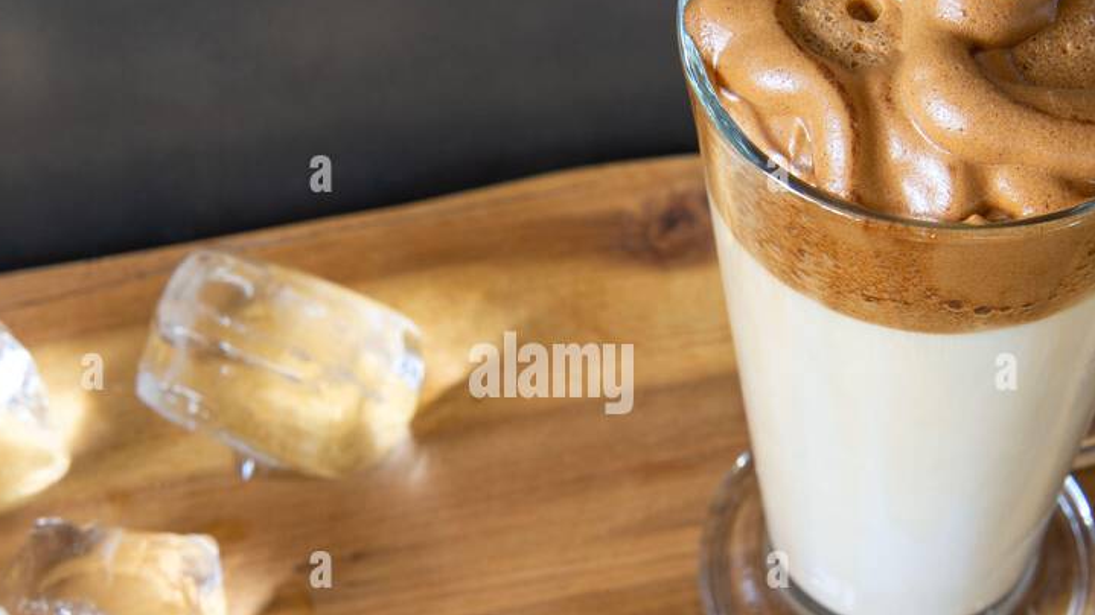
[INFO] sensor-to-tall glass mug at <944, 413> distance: 49.2 cm
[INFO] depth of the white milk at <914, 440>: 50.1 cm
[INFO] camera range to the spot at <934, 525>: 53.1 cm
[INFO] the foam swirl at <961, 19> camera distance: 45.0 cm
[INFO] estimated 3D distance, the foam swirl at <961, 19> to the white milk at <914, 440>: 7.7 cm
